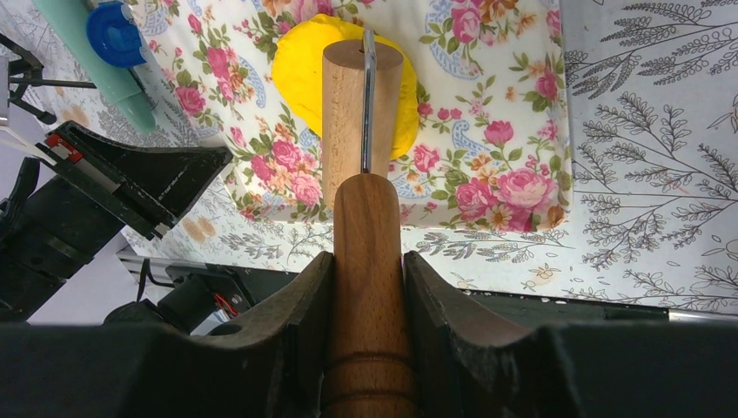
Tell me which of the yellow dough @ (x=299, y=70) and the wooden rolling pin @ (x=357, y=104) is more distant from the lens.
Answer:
The yellow dough
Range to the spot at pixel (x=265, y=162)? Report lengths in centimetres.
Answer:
Approximately 33.0 cm
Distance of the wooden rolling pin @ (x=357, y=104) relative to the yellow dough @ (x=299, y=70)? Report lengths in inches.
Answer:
Approximately 2.8 in
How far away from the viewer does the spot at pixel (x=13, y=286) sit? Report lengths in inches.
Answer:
Approximately 9.6 in
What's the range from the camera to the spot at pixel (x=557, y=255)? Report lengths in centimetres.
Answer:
Approximately 23.6 cm
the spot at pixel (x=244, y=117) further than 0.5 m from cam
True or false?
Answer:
False
